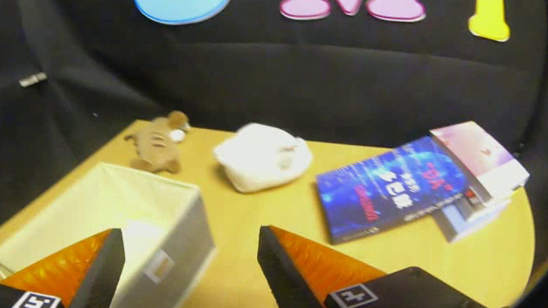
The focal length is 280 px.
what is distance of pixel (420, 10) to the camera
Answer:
About 53.8 cm.
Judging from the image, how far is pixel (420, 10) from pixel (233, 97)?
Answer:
Just about 57.7 cm.
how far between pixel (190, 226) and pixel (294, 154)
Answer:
I get 25.8 cm.
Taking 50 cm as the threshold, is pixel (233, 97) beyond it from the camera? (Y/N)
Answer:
Y
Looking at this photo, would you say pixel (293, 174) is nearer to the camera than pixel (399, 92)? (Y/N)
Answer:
Y
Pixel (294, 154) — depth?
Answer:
About 52.6 cm from the camera.
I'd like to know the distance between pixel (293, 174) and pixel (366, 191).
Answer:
My estimate is 14.8 cm.
